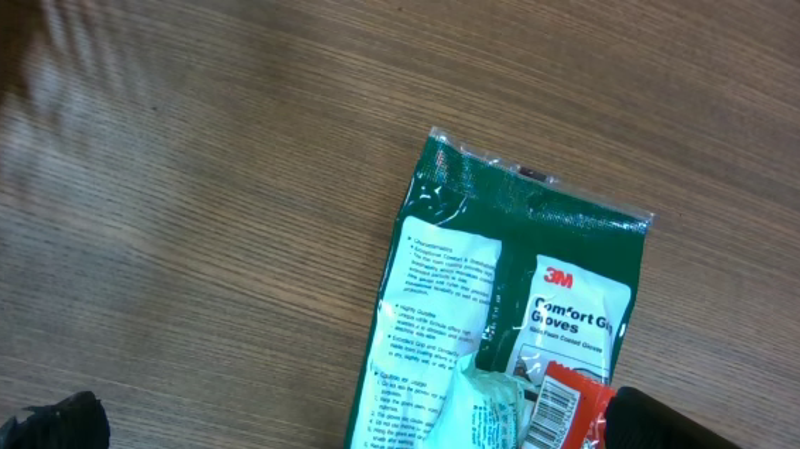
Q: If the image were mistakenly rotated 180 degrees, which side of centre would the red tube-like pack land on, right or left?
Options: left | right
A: left
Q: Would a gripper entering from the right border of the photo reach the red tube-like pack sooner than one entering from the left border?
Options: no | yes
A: yes
